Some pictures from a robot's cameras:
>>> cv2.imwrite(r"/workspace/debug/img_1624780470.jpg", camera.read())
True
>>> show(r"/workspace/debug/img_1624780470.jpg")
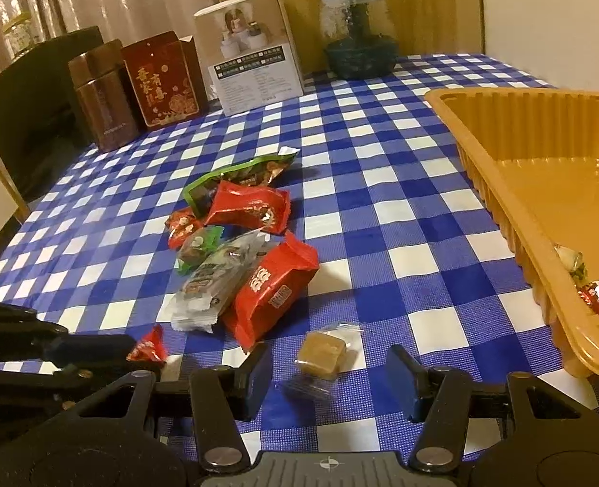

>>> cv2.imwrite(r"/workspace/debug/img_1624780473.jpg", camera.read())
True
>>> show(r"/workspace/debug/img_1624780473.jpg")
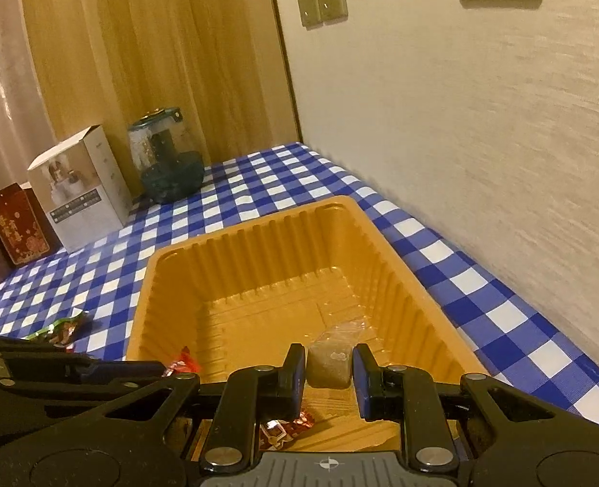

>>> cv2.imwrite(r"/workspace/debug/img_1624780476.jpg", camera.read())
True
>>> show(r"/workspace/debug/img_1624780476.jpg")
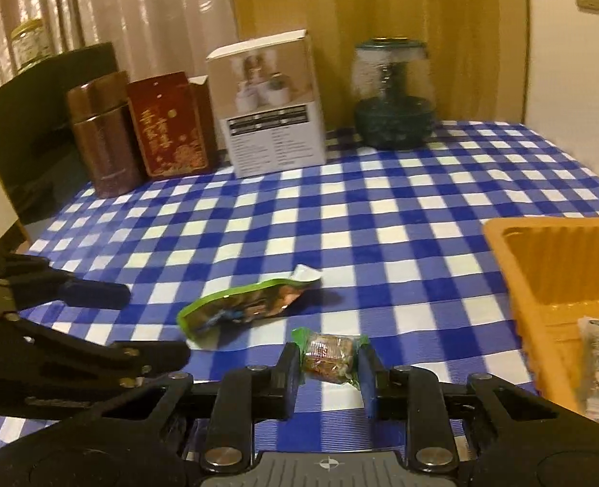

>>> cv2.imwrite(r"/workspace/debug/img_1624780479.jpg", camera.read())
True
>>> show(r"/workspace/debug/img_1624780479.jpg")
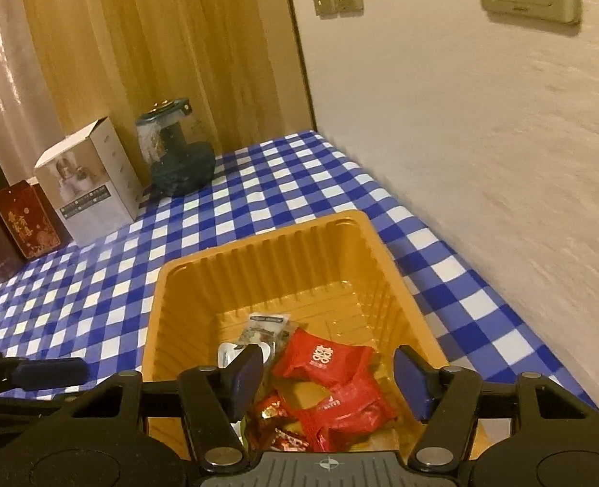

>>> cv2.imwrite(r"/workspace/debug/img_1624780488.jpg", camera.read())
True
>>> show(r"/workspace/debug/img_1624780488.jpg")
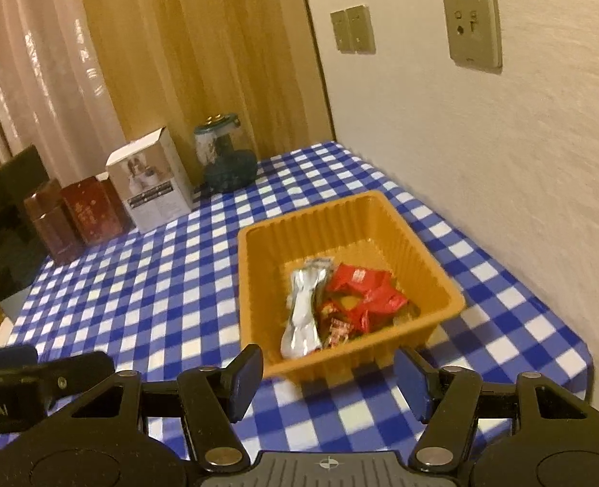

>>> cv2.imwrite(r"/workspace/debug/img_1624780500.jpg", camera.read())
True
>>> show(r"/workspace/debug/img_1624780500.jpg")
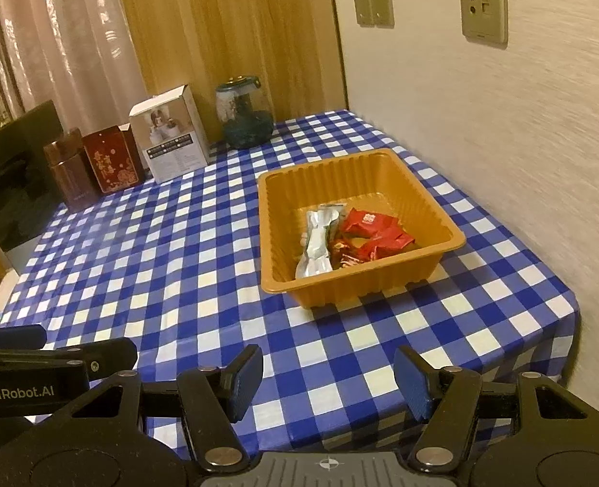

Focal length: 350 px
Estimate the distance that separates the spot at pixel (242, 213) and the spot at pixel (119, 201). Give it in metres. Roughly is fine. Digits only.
0.38

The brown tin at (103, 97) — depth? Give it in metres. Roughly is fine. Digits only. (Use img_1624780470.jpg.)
0.53

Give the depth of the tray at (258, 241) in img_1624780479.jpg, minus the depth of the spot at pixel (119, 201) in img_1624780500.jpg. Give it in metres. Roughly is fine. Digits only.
-0.42

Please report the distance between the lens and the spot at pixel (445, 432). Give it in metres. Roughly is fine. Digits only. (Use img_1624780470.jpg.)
0.06

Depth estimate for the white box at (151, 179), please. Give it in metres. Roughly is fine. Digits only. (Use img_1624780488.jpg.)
0.71

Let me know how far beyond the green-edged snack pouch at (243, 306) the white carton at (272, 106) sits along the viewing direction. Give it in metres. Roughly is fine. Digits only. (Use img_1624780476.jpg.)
0.19

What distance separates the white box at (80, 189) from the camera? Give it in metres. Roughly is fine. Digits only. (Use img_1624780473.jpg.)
0.54

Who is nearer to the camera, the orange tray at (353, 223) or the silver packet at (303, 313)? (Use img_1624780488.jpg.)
silver packet

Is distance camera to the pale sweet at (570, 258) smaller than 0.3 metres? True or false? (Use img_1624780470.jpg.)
True.

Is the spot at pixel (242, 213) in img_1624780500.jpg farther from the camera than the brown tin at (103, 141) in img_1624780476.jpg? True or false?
True.

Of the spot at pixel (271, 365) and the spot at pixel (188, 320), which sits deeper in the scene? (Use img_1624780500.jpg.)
spot at pixel (188, 320)

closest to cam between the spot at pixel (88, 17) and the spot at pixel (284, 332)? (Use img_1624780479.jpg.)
spot at pixel (284, 332)

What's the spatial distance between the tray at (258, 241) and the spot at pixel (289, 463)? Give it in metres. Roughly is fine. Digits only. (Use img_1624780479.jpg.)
0.30

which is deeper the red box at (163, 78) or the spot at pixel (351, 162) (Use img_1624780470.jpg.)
red box at (163, 78)

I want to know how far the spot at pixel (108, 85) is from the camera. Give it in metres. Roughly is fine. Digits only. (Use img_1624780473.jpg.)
0.59

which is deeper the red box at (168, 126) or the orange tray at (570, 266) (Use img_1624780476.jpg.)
red box

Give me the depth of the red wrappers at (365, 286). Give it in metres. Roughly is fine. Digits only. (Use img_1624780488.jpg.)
0.42

